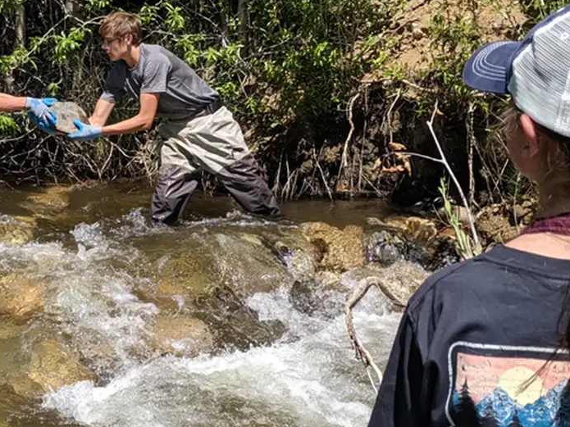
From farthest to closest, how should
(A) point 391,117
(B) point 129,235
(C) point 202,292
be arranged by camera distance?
1. (A) point 391,117
2. (B) point 129,235
3. (C) point 202,292

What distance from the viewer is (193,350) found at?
507cm

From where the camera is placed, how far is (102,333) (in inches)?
200

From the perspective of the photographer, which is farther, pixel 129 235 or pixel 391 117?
pixel 391 117

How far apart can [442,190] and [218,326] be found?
1.56m

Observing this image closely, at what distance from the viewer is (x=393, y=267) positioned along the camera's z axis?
6671 millimetres

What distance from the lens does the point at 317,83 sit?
313 inches

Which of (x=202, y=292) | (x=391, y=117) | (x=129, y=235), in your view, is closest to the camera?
(x=202, y=292)

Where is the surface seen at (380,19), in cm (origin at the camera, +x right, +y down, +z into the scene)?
(83, -173, 820)

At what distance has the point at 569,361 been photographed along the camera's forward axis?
135cm

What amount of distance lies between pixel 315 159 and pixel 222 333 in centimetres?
339

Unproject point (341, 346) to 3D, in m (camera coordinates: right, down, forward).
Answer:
(0.32, 0.78, 5.42)

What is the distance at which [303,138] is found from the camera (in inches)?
334

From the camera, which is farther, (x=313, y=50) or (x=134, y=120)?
(x=313, y=50)

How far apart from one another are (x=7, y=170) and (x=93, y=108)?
3.70ft

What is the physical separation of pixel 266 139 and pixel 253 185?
63.9 inches

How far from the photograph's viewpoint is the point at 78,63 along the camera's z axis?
844 cm

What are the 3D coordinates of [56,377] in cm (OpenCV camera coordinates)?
(-119, 86, 458)

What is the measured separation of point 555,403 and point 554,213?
282 mm

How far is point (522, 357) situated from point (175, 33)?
7.39 meters

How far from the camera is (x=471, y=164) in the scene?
7173 millimetres

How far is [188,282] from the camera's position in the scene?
5902 millimetres

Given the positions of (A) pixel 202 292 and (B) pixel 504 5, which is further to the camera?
(B) pixel 504 5
